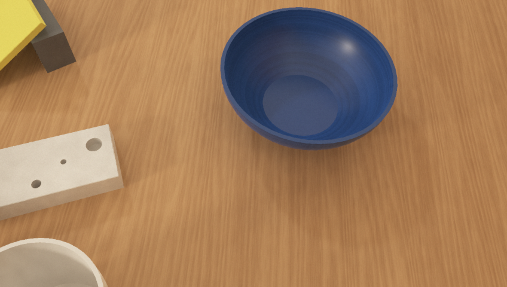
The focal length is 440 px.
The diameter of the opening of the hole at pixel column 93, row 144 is 14 millimeters.
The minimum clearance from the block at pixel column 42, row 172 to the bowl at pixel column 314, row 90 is 112 millimeters.
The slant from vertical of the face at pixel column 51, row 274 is 7°.
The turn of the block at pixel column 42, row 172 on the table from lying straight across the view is 19°.
